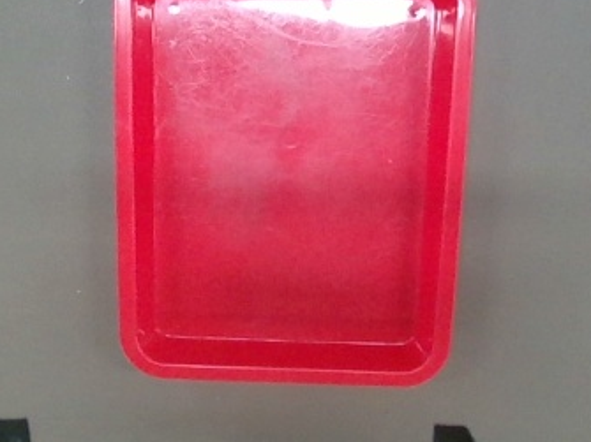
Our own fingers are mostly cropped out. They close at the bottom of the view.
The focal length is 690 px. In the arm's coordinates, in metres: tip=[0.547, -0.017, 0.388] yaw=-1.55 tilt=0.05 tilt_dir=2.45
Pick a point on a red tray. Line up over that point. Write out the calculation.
Red tray: pixel (297, 168)
Going straight down, the gripper lands at: (280, 190)
Gap right in the image ≈ 0.013 m
Gap up in the image ≈ 0.019 m
Image right, in the arm's axes = (cos(yaw), sin(yaw)) = (cos(-1.55), sin(-1.55)) = (0.021, -1.000)
Image up, in the arm's axes = (-sin(yaw), cos(yaw)) = (1.000, 0.021)
Move = gap right · image right + gap up · image up = 0.013 · (0.021, -1.000) + 0.019 · (1.000, 0.021) = (0.019, -0.013) m
Target = tip + move = (0.547, -0.017) + (0.019, -0.013) = (0.566, -0.030) m
Distance to move = √(0.019² + (-0.013)²) = 0.023 m
Already lined up (within 0.02 m)? 0.023 ≥ 0.02, so no
